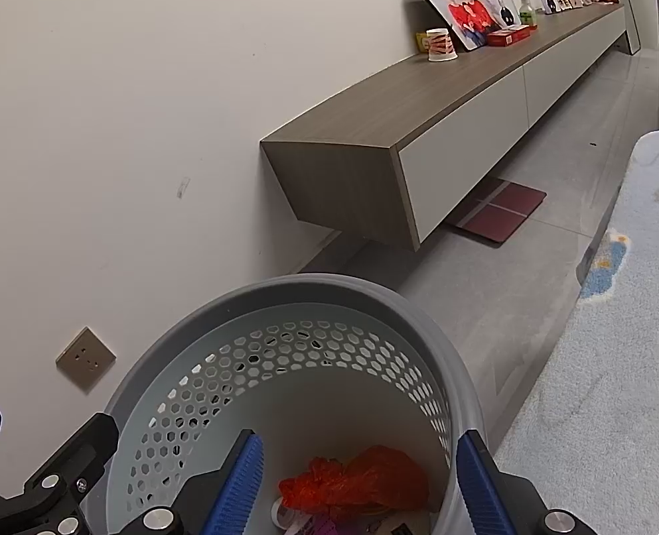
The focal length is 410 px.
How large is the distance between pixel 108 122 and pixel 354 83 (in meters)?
0.560

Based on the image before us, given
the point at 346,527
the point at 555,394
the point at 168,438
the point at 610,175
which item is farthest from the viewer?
the point at 610,175

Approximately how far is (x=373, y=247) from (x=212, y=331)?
0.763 meters

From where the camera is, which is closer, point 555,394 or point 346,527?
point 555,394

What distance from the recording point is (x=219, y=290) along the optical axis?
80.0 centimetres

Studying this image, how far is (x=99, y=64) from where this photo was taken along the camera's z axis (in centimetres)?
52.7

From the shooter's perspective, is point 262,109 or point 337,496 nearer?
point 337,496

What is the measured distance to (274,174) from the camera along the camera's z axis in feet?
2.697

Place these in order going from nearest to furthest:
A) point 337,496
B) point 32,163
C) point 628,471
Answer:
1. point 628,471
2. point 337,496
3. point 32,163

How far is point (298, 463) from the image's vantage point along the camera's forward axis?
0.387 metres

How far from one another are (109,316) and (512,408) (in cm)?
72.1

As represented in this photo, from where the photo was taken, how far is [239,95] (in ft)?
2.355

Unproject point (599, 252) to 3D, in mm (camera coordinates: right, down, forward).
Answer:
(190, -19, 245)

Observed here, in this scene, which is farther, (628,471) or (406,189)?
(406,189)

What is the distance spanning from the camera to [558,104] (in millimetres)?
1435

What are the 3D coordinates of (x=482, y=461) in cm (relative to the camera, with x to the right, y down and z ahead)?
(3.8, 4.7, 8.8)

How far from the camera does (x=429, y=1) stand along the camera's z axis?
2.915ft

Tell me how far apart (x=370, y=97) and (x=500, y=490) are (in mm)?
823

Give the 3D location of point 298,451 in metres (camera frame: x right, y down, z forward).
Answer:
(-0.033, 0.185, 0.384)

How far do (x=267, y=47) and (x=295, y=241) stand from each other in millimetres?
432

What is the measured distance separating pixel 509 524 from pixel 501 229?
0.957 meters

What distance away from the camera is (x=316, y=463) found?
0.377 metres

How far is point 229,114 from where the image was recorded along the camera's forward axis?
717 mm
